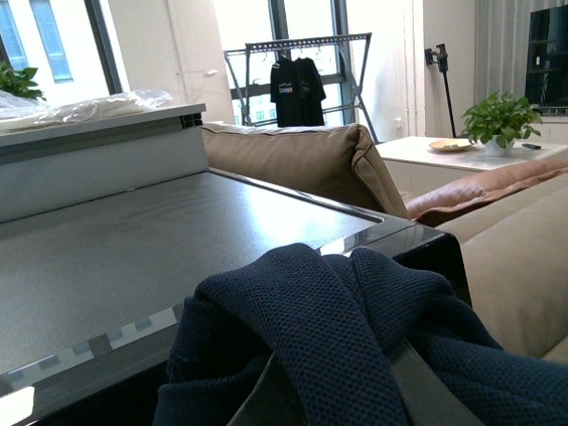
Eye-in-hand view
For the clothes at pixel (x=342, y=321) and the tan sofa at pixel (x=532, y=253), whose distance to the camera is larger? The tan sofa is the more distant one.
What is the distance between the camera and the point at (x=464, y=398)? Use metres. 0.075 meters, roughly.
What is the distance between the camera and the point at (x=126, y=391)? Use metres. Close to 0.190 meters.
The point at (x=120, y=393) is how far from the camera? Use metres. Close to 0.189 meters.
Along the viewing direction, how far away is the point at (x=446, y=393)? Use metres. Roughly 0.064 meters.
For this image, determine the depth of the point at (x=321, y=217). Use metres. 0.395 meters, roughly.
